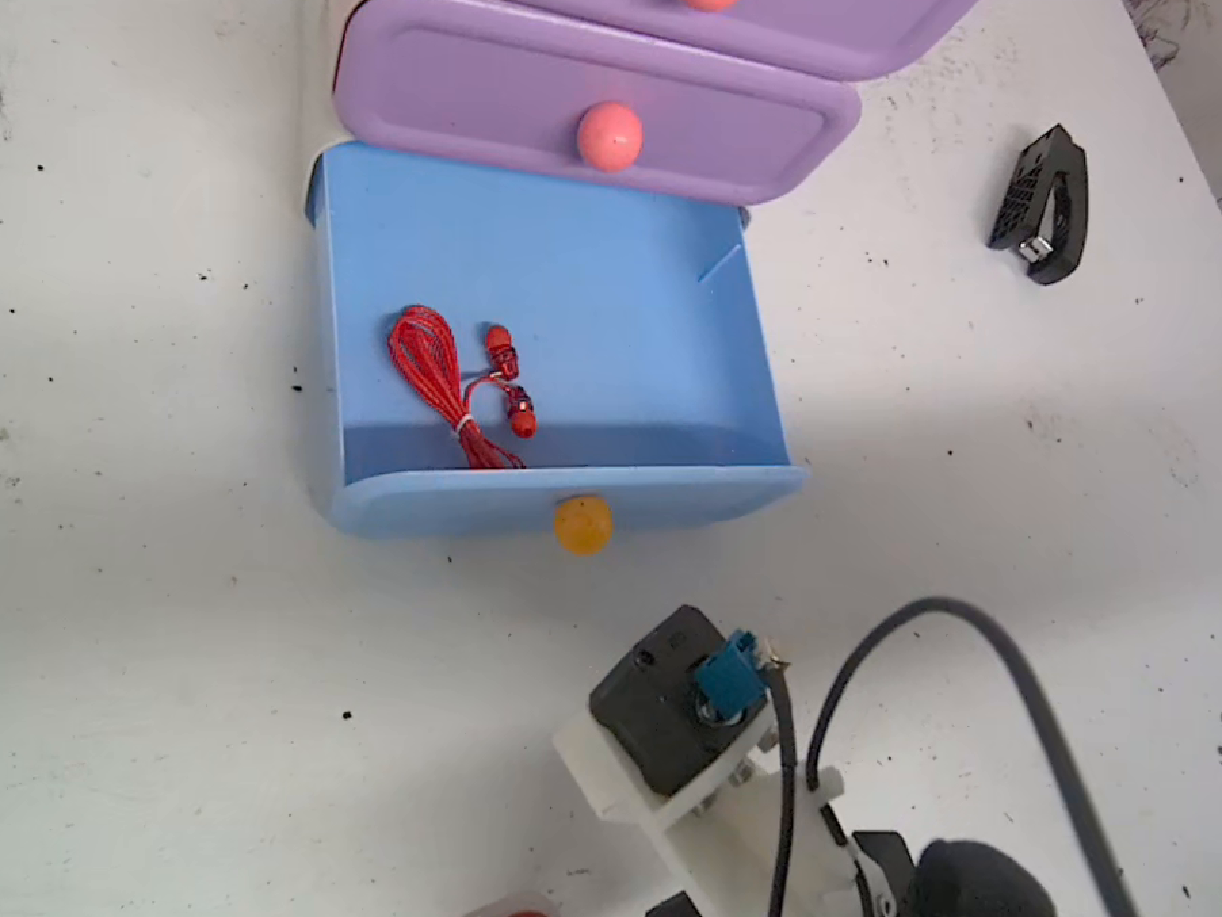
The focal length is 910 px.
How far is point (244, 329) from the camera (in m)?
0.386
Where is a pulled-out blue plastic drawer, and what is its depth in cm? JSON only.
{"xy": [608, 272], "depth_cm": 45.7}
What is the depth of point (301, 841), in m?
0.328
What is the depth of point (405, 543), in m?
0.378
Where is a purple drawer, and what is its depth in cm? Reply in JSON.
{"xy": [474, 80], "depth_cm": 31.6}
